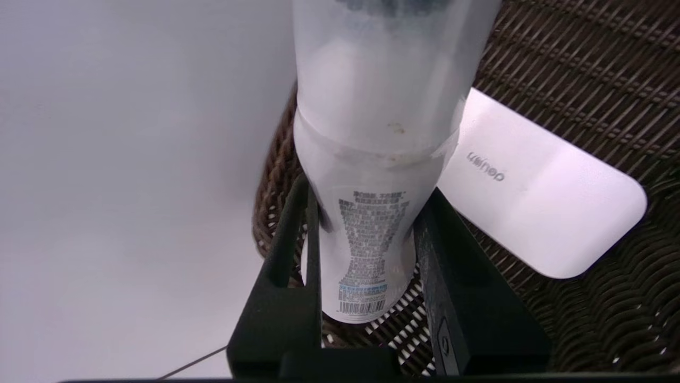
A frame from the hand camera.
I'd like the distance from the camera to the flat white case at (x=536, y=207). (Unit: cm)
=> About 17.4 centimeters from the camera.
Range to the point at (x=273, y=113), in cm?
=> Roughly 20.7 centimeters.
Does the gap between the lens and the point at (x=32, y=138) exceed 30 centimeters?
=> no
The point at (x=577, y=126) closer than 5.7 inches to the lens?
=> no
